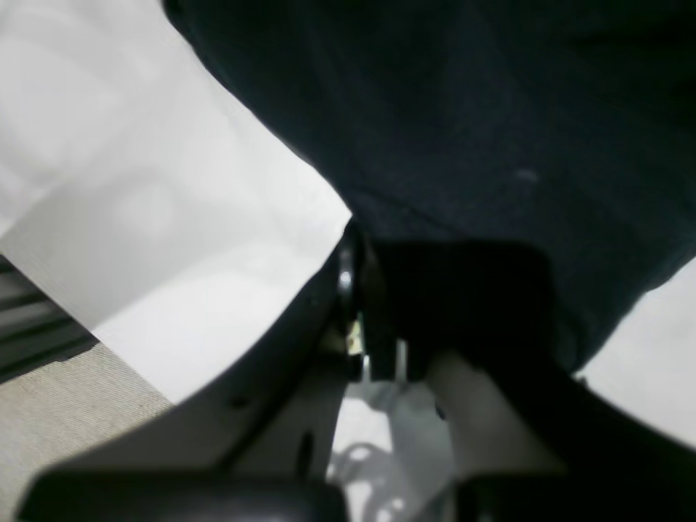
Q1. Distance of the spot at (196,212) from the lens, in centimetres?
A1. about 26.3cm

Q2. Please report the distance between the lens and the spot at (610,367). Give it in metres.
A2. about 0.248m

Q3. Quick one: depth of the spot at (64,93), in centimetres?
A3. about 25.9cm

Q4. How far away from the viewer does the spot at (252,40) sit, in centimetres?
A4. about 21.1cm

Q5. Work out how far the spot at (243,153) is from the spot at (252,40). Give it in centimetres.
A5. about 6.4cm

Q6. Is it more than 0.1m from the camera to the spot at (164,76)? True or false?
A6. true

